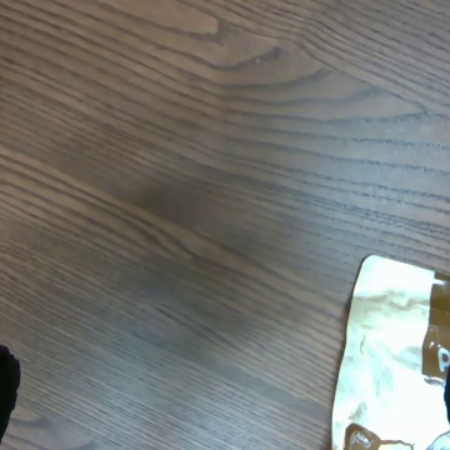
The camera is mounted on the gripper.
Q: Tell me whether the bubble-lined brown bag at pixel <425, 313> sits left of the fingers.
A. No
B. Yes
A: A
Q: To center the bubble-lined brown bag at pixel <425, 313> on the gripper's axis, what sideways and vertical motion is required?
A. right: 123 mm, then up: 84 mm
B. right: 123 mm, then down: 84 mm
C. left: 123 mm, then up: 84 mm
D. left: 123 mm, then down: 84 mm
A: B
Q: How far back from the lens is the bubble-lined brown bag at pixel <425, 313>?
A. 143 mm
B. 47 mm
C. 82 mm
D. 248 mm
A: D
